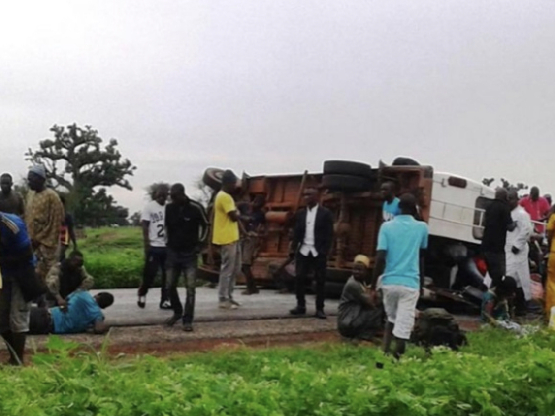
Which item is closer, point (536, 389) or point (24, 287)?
point (536, 389)

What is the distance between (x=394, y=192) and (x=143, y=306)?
139 inches

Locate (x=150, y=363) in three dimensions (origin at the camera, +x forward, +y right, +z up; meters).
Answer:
(4.06, -0.60, -0.73)

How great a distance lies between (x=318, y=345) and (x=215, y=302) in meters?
3.45

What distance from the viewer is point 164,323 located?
967 cm

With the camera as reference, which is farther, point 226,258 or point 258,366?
point 226,258

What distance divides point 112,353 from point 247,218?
19.2 ft

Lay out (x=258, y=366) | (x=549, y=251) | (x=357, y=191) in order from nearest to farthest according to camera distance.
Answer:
(x=258, y=366), (x=549, y=251), (x=357, y=191)

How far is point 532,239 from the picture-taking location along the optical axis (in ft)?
40.6

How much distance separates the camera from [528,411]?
4.22 m

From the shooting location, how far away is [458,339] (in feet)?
27.8

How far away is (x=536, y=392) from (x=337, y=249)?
321 inches

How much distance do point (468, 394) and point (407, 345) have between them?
166 inches

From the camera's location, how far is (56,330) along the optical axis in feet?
29.0

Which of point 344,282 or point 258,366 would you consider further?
point 344,282

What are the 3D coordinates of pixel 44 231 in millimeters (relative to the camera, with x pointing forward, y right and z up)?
(9173, -2474, -246)

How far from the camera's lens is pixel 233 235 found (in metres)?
10.5

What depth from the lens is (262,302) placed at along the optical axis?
11992 mm

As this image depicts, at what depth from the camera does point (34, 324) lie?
8665mm

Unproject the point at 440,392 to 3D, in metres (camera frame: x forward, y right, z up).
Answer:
(3.95, 0.75, -0.85)

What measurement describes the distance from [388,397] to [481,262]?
8853 mm

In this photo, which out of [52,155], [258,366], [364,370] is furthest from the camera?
[52,155]

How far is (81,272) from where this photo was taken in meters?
9.23
